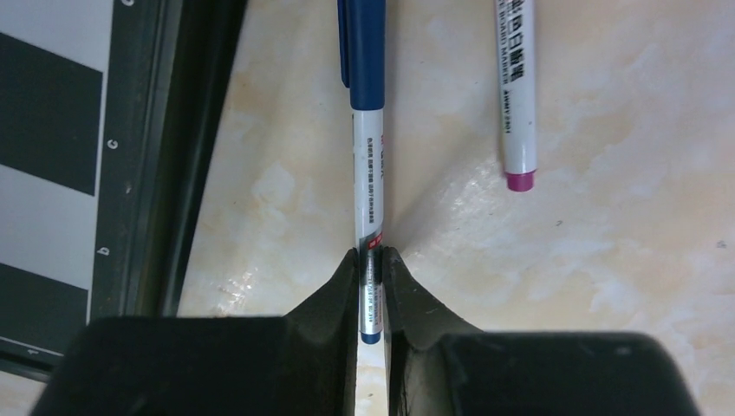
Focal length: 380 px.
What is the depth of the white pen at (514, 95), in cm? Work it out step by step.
Real span ≈ 1.0 cm
Endpoints: (500, 96), (535, 95)
Span in the image = √((535 − 500)² + (96 − 95)²) = 35 px
Distance from the camera = focal length × real span / span in the image = 380 × 1.0 / 35 = 10.9 cm
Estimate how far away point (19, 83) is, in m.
0.09
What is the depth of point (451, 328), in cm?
7.4
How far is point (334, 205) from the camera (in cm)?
14.3
